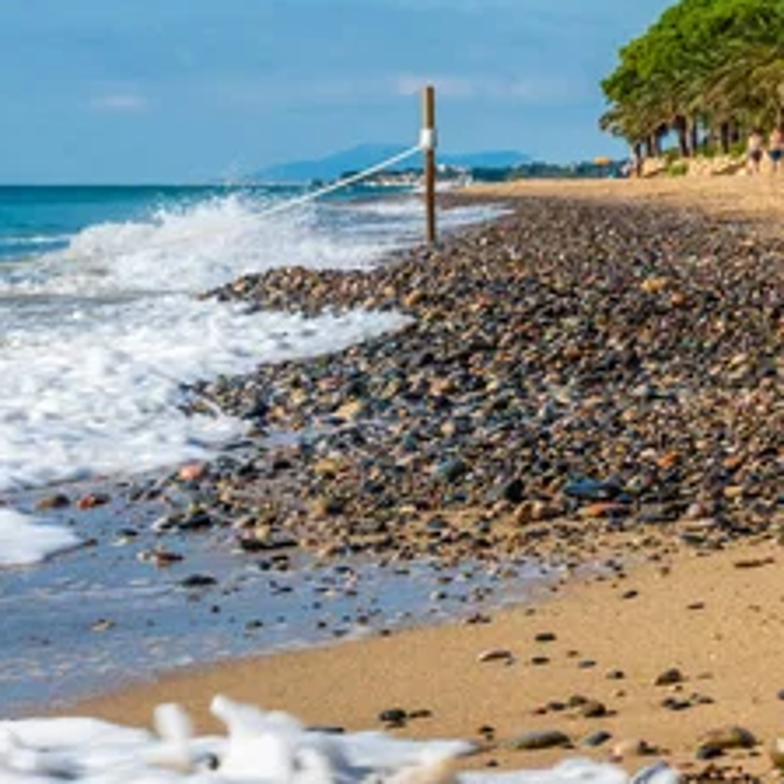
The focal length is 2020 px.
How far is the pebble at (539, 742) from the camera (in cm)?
482.8
